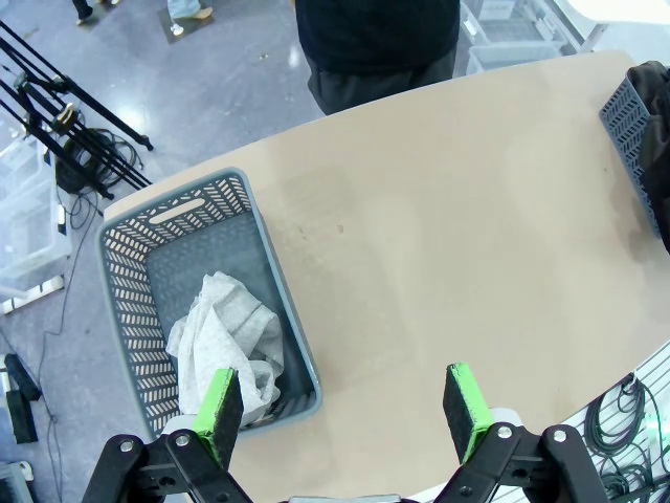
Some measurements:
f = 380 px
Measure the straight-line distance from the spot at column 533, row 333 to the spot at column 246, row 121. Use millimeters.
1472 millimeters

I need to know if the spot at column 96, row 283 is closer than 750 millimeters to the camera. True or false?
false

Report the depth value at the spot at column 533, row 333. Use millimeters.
503 millimeters

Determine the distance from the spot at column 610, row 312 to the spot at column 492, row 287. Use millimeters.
231 millimeters

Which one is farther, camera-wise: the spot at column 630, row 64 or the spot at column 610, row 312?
the spot at column 630, row 64

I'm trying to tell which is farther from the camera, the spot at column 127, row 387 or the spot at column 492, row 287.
the spot at column 127, row 387

